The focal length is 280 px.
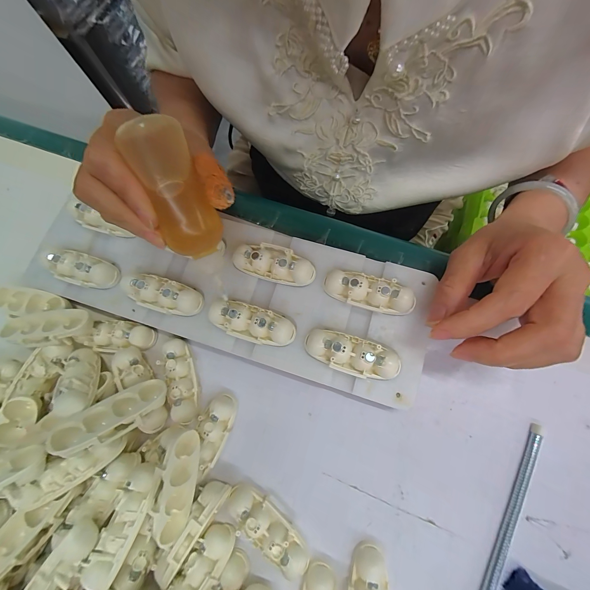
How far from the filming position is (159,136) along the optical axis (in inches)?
5.98

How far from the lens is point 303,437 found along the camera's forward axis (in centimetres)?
20.4

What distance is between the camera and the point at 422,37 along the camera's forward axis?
16.1 centimetres

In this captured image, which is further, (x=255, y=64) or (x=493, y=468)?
(x=255, y=64)

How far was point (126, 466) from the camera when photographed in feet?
0.600

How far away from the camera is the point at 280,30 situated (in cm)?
19.2

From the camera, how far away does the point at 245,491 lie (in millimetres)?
190

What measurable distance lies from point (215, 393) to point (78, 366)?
3.88 inches

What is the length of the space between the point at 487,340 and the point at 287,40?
0.763ft

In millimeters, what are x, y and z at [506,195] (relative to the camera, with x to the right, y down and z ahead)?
(188, -89, 250)

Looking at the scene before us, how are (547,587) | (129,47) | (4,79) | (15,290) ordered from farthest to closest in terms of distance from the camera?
(129,47) → (4,79) → (15,290) → (547,587)

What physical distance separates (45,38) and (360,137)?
4.510 ft

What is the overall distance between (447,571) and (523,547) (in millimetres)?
49

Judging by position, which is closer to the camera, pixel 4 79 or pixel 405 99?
pixel 405 99

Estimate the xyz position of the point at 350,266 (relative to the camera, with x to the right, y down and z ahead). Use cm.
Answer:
(4.2, -2.2, 21.3)

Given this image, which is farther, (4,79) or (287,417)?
(4,79)

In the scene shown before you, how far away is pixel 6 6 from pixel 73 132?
0.331 metres

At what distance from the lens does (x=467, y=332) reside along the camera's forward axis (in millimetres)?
155

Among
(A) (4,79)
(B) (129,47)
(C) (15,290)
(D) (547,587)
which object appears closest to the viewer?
(D) (547,587)

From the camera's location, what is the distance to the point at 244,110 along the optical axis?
0.233m

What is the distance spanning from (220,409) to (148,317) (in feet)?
0.292

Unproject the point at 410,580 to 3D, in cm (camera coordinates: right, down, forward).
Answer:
(7.2, 17.8, 17.6)

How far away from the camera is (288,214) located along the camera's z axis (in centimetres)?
25.0
